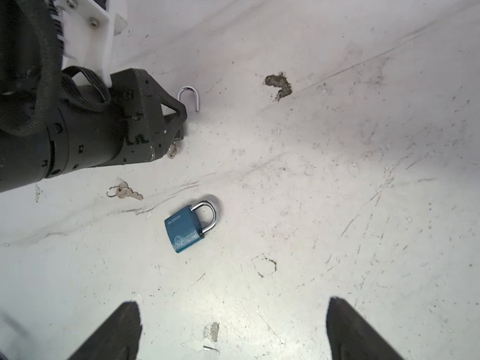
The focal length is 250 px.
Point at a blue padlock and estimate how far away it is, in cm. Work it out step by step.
Position in the image: (186, 231)
Edges: (182, 208), (200, 238)
Span in pixels = √((200 - 182)² + (238 - 208)²) = 35 px
Physical span ≈ 3.6 cm
Depth = focal length · physical span / span in pixels = 250 · 3.6 / 35 = 25.7 cm
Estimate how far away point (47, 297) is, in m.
0.363
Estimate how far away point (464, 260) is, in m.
0.187
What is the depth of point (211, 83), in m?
0.288
